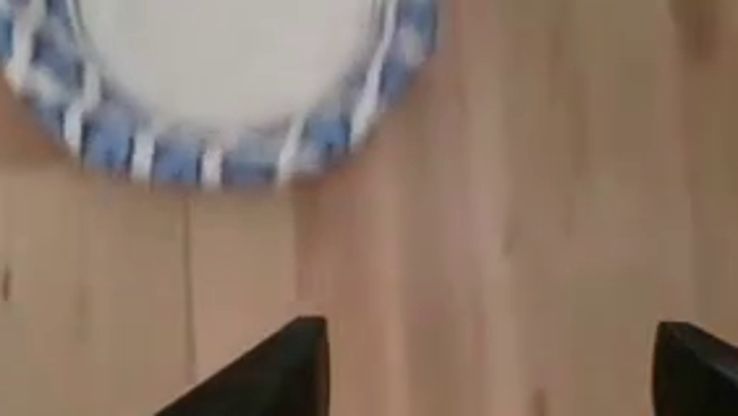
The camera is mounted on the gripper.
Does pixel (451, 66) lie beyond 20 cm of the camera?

Yep

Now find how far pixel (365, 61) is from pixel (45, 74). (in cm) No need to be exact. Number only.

13

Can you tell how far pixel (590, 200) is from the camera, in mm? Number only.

376

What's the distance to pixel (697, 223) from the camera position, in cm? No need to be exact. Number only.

38

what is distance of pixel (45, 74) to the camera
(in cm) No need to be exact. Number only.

34

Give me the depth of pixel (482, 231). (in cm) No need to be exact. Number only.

37

